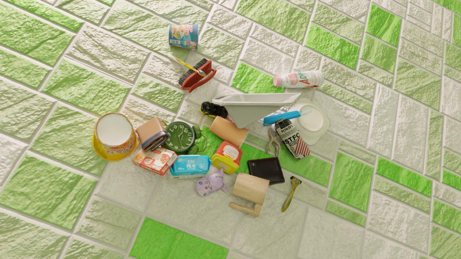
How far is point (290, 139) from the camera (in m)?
1.159
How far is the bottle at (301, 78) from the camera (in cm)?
129.9
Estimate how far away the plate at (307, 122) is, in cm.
126.7
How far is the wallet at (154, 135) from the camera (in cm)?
104.5
